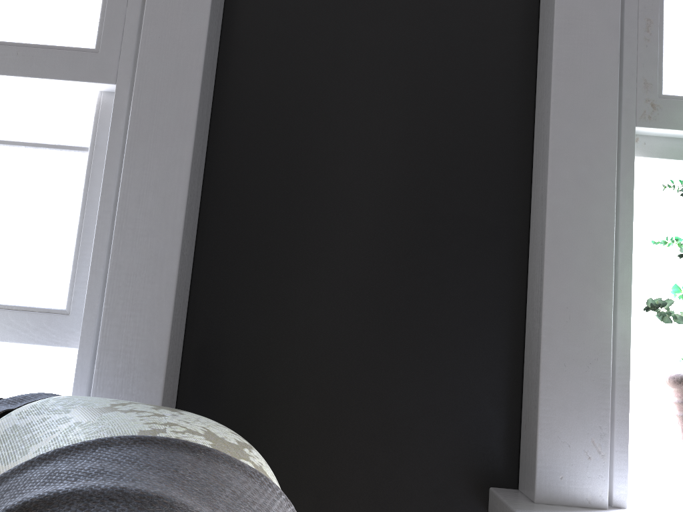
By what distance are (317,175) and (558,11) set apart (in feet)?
2.60

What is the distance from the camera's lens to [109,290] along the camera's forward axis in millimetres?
1506

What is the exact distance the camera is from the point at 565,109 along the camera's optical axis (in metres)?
1.57

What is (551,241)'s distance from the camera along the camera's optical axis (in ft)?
4.99

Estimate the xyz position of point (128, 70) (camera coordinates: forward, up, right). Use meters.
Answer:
(1.62, 0.54, -0.58)

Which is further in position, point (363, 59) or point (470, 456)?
point (363, 59)

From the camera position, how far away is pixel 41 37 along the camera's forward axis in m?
1.66

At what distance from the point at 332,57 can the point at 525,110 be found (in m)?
0.58

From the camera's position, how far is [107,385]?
147cm

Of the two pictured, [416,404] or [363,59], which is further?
[363,59]

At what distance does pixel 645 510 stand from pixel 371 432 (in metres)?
0.70

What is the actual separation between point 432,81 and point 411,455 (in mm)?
1059

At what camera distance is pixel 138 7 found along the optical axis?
1.64m

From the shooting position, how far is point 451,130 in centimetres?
171

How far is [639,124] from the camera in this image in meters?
1.59

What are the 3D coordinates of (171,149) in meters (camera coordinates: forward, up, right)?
(1.55, 0.31, -0.45)

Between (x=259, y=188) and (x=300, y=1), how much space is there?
581 millimetres

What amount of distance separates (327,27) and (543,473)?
136 cm

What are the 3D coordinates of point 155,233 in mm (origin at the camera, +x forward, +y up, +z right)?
(1525, 90, -479)

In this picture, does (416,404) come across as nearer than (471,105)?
Yes

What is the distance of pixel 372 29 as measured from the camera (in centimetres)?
175
